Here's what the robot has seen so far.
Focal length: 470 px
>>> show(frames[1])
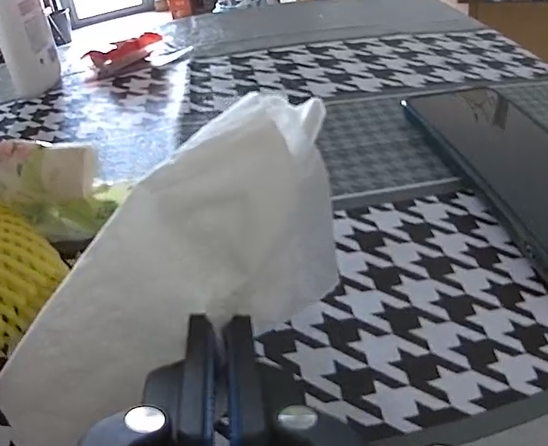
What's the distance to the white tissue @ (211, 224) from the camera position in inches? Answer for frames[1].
That's 5.0 in.
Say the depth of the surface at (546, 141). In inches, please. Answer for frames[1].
About 9.2 in from the camera.
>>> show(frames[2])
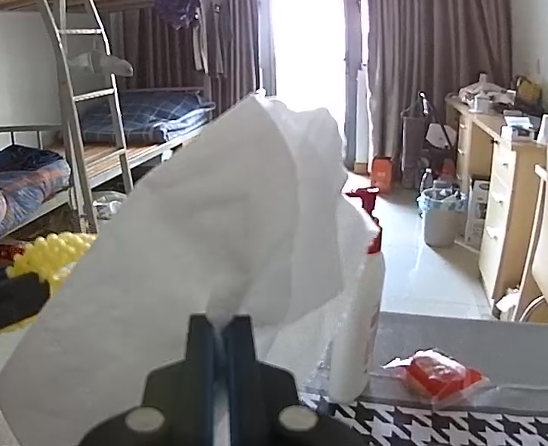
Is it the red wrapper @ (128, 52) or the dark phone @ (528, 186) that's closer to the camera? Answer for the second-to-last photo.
The dark phone, by the look of it.
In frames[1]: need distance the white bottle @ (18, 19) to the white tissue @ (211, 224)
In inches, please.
I'd say 14.0 in.
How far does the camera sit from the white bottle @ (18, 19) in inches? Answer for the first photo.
13.5 in or so.
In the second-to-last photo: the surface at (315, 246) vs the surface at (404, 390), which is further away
The surface at (404, 390) is deeper.
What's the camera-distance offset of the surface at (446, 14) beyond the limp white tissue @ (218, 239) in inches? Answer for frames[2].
122.7 in more distance.
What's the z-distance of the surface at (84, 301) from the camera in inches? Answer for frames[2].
Somewhere near 4.8 in.
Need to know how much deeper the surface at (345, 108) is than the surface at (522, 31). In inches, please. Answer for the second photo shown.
Roughly 38.5 in farther from the camera.
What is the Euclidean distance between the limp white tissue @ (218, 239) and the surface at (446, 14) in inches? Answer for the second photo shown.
About 149.3 in apart.
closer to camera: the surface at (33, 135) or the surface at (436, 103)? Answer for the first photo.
The surface at (436, 103) is nearer the lens.
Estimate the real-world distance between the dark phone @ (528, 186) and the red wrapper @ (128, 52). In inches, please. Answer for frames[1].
approx 13.9 in
